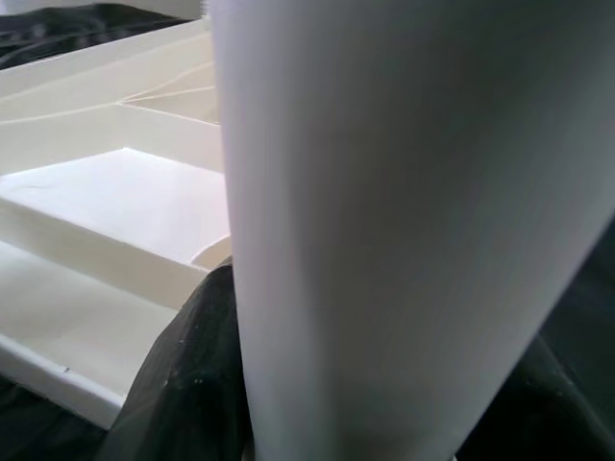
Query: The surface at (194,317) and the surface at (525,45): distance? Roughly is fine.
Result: approx. 59 mm
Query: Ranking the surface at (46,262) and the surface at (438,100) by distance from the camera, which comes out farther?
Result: the surface at (46,262)
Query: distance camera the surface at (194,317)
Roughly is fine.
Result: approx. 64 mm
